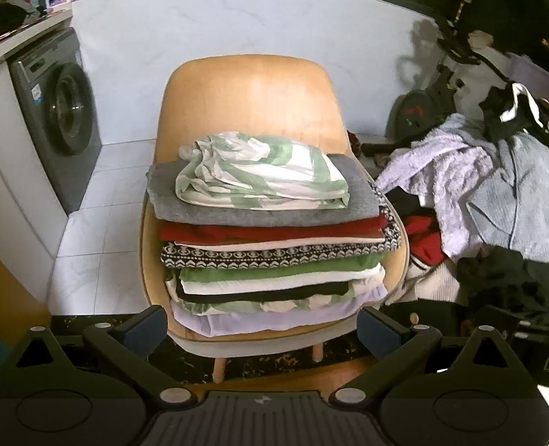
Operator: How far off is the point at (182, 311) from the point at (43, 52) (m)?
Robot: 1.234
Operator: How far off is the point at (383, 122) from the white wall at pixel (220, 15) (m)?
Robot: 1.326
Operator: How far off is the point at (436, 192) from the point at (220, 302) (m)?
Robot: 0.532
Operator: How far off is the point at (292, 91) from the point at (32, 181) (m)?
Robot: 1.071
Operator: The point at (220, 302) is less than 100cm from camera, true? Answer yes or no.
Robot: yes
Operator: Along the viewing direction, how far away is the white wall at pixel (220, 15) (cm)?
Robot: 128.9
